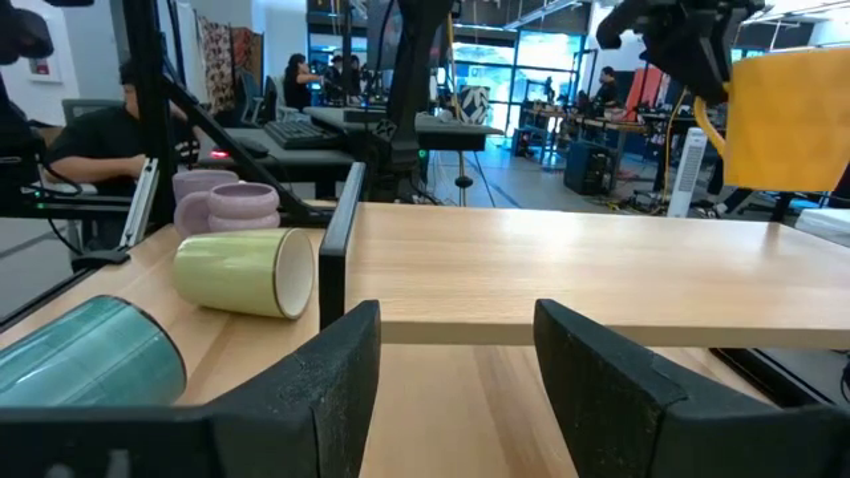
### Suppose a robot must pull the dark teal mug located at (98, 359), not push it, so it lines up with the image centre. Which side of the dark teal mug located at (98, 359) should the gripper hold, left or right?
right

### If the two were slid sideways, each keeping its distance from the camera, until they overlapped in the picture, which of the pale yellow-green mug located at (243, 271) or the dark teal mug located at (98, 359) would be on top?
the dark teal mug

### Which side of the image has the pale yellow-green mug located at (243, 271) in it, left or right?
left

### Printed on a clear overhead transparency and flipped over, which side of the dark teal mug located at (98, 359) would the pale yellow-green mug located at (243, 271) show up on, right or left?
left

